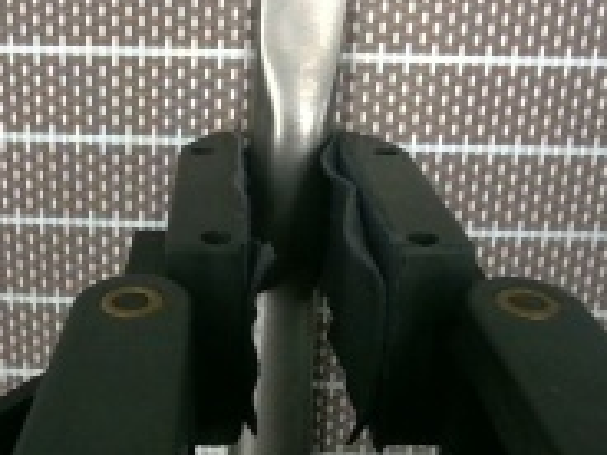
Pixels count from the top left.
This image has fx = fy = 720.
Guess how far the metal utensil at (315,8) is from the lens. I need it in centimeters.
It's roughly 10.5 centimeters from the lens.
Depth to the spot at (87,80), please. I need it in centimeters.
Estimated at 11.8 centimeters.
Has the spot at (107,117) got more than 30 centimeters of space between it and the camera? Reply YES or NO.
NO
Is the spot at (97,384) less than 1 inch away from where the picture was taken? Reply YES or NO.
NO
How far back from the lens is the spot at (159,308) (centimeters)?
About 7.1 centimeters from the camera.
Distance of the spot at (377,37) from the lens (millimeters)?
Roughly 124 millimeters from the viewpoint.
